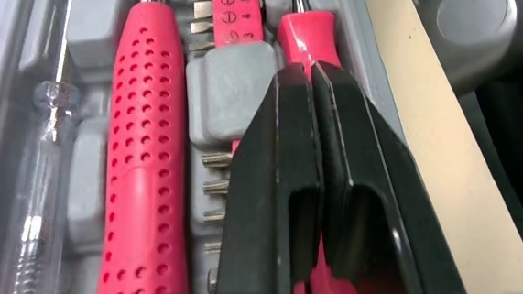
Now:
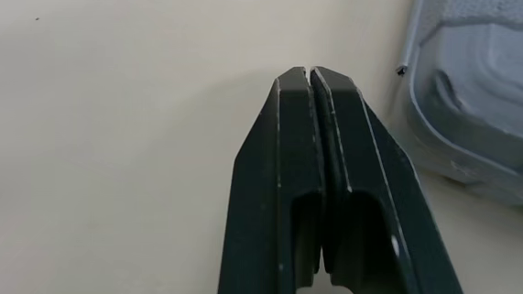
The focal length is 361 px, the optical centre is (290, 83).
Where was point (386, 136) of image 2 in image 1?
on the gripper
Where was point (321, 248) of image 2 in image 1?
on the gripper
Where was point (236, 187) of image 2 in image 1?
on the gripper
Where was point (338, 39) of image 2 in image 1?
out of view
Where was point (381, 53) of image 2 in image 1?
out of view
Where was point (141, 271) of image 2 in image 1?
out of view
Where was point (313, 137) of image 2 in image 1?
on the gripper
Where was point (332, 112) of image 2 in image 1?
on the gripper
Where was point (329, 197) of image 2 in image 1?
on the gripper
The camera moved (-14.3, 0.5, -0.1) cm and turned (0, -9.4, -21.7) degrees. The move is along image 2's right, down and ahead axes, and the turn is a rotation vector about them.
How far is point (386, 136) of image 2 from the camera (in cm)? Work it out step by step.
Match in image 1: it moves with the camera, so can't triangulate
Estimated depth ≈ 6.5 cm
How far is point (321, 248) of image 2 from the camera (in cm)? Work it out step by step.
Match in image 1: it moves with the camera, so can't triangulate
Estimated depth ≈ 6.6 cm
